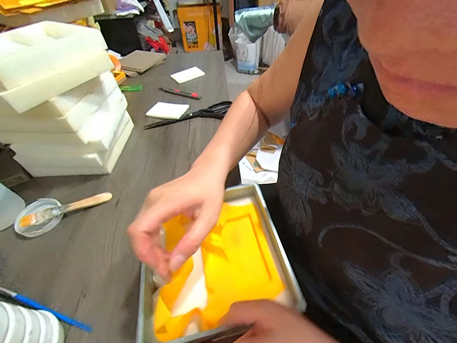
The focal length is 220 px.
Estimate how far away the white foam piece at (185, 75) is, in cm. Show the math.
Opposite edges: (173, 80), (201, 70)
Real span parallel to the image plane ~ 10.3 cm
Span in pixels = sqrt((201 - 173)**2 + (80 - 70)**2) = 30 px
Distance from the camera = focal length * real span / span in pixels = 220 * 10.3 / 30 = 75.5 cm
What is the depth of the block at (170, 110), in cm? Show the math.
Opposite edges: (145, 114), (189, 106)
Real span parallel to the image plane ~ 12.5 cm
Span in pixels = sqrt((189 - 145)**2 + (114 - 106)**2) = 45 px
Distance from the camera = focal length * real span / span in pixels = 220 * 12.5 / 45 = 61.1 cm
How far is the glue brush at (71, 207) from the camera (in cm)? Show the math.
Opposite edges: (19, 224), (111, 194)
Real span parallel to the image plane ~ 17.6 cm
Span in pixels = sqrt((111 - 19)**2 + (224 - 194)**2) = 97 px
Distance from the camera = focal length * real span / span in pixels = 220 * 17.6 / 97 = 39.9 cm
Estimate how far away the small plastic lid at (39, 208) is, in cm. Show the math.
Opposite edges: (16, 232), (61, 203)
Real span parallel to the image plane ~ 9.6 cm
Span in pixels = sqrt((61 - 16)**2 + (232 - 203)**2) = 54 px
Distance from the camera = focal length * real span / span in pixels = 220 * 9.6 / 54 = 39.1 cm
